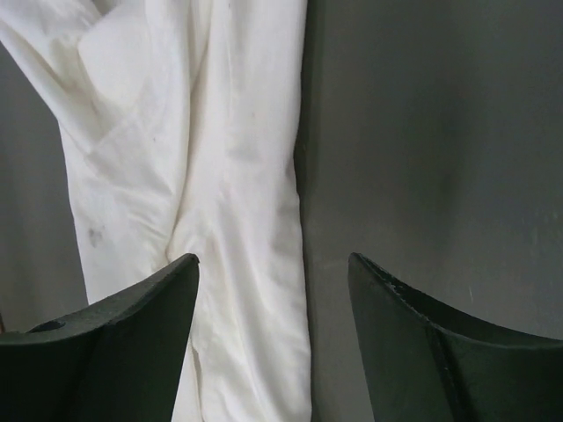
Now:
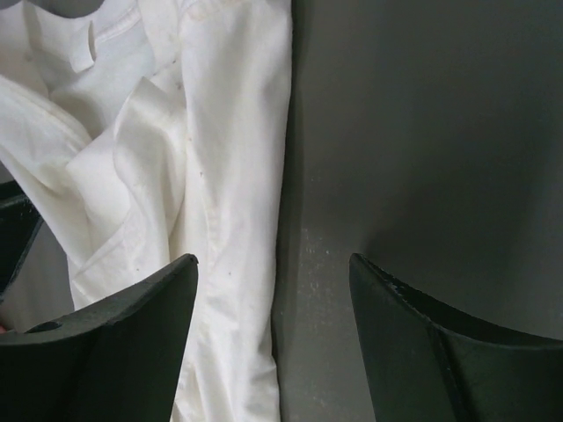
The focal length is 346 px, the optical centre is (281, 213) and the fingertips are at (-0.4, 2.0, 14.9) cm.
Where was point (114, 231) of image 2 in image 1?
[128, 113]
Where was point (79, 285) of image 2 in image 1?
[89, 165]
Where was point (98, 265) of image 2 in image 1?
[109, 145]
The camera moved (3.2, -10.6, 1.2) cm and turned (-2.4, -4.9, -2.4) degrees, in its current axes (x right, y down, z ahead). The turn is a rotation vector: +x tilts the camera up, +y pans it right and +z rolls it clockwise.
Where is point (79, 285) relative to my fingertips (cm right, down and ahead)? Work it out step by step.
In image 1: (89, 165)
Lens distortion: small
Corrected for the turn = (89, 165) rotated by (2.4, 4.9, 2.4) degrees = (127, 145)
Disparity in y = 145 − 285 = -140 px
Pixels from centre = 145 − 213 = -68 px
Depth = (focal length × move down − pixels from centre × move ahead) ÷ disparity = (346 × (-10.6) − (-68) × 1.2) ÷ (-140) = (-3667.6 − (-81.6)) ÷ (-140) = -3586 ÷ (-140) = 25.6 cm
Right of the camera ≈ -15.1 cm
Down from the camera ≈ 5.3 cm
From the fingertips = (right, down, depth) − fingertips = (-15.1, 5.3, 25.6) − (-0.4, 2.0, 14.9) = (-14.7, 3.3, 10.7) cm
Between the fingers? no
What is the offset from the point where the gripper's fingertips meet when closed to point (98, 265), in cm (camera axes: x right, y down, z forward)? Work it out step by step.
In image 1: (109, 145)
Lens distortion: small
Corrected for the turn = (109, 145) rotated by (2.4, 4.9, 2.4) degrees = (146, 126)
Disparity in y = 126 − 265 = -139 px
Pixels from centre = 126 − 213 = -87 px
Depth = (focal length × move down − pixels from centre × move ahead) ÷ disparity = (346 × (-10.6) − (-87) × 1.2) ÷ (-139) = (-3667.6 − (-104.4)) ÷ (-139) = -3563.2 ÷ (-139) = 25.6 cm
Right of the camera ≈ -13.7 cm
Down from the camera ≈ 3.8 cm
From the fingertips = (right, down, depth) − fingertips = (-13.7, 3.8, 25.6) − (-0.4, 2.0, 14.9) = (-13.3, 1.8, 10.7) cm
Between the fingers? no
